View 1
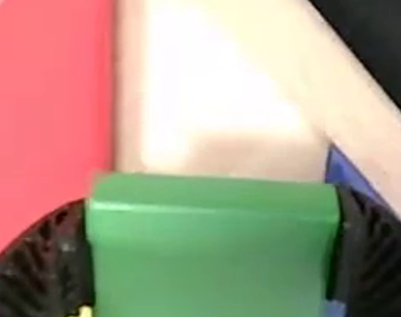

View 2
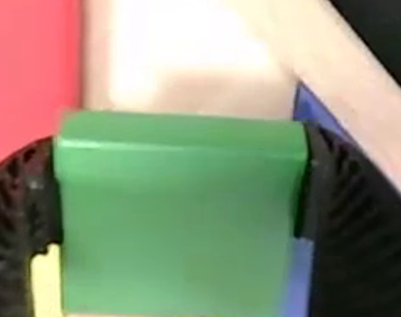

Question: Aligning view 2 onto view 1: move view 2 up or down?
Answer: down

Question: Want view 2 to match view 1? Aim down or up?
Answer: up

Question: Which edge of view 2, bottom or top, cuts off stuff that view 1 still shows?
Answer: top

